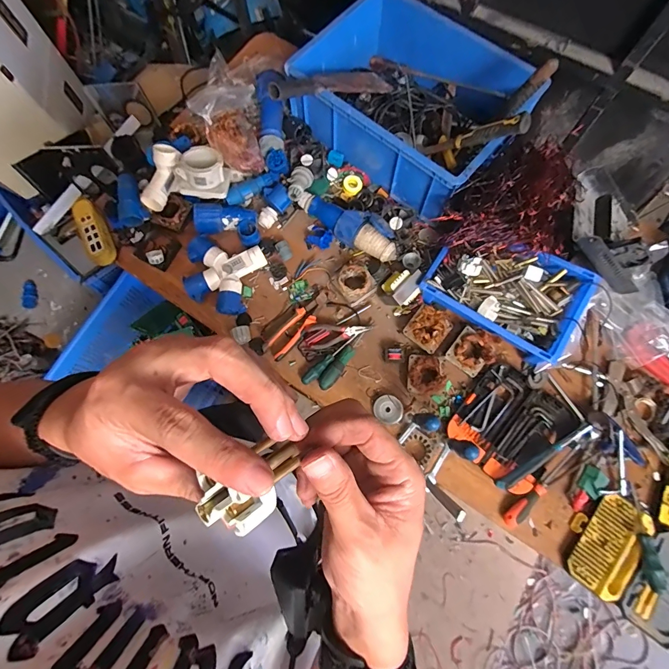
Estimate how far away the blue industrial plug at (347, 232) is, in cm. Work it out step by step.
Opposite edges: (299, 203), (396, 247)
Real size across the line of sight ≈ 24.7 cm
Size in the image = √((396 - 299)² + (247 - 203)²) = 107 px
Focal length ≈ 370 px
Depth = focal length · real size / size in the image = 370 · 24.7 / 107 = 85.4 cm
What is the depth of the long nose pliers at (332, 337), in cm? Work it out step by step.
Opposite edges: (305, 332), (370, 328)
Real size across the line of sight ≈ 14.5 cm
Size in the image = √((370 - 305)² + (332 - 328)²) = 65 px
Depth = focal length · real size / size in the image = 370 · 14.5 / 65 = 82.5 cm
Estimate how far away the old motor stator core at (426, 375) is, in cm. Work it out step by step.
Opposite edges: (426, 354), (426, 397)
Real size across the line of sight ≈ 9.1 cm
Size in the image = 397 - 354 = 43 px
Depth = focal length · real size / size in the image = 370 · 9.1 / 43 = 78.3 cm
